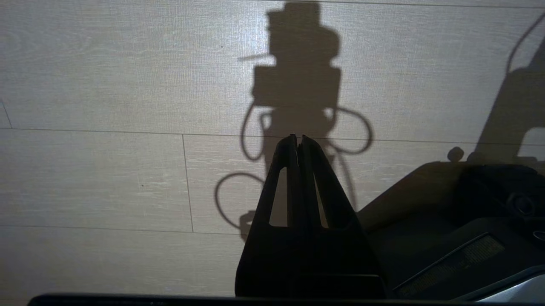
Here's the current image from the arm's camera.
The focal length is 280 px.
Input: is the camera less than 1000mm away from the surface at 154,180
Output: yes
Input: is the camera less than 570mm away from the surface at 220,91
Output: yes
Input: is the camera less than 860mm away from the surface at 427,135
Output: yes
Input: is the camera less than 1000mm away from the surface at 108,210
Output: yes
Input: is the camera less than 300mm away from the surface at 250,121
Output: no
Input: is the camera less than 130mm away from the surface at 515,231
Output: no
